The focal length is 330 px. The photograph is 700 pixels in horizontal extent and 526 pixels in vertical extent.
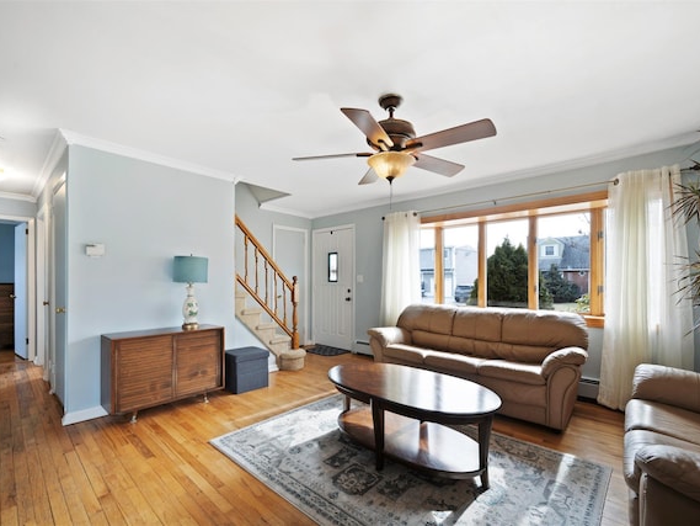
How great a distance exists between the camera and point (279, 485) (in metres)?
2.06

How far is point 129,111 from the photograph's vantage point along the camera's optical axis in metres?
2.60

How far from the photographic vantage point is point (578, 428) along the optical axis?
112 inches

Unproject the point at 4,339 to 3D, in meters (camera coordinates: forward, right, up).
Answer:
(6.01, -6.06, -1.34)

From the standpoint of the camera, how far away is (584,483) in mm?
2050

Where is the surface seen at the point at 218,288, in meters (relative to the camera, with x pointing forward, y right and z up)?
(4.05, -1.58, -0.31)

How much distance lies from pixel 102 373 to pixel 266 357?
1.52 metres

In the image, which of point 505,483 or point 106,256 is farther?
point 106,256

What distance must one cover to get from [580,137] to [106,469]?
14.8 feet

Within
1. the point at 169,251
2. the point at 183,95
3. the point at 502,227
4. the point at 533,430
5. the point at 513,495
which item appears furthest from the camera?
the point at 502,227

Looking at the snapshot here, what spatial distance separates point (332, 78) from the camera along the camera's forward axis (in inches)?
83.2

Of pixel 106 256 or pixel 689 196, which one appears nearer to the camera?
pixel 689 196

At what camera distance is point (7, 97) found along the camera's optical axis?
241 centimetres

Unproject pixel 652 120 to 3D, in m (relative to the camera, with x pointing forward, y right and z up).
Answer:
(2.60, 2.42, 1.14)

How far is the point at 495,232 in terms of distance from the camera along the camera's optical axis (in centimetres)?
443

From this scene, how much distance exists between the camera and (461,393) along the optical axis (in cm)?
229

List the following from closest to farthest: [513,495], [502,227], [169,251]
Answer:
[513,495] → [169,251] → [502,227]

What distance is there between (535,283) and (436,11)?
341 cm

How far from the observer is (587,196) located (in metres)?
3.49

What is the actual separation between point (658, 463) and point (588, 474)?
123cm

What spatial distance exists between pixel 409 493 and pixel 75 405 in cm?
297

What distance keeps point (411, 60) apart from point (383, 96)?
372 mm

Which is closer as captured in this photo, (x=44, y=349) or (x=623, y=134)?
(x=623, y=134)
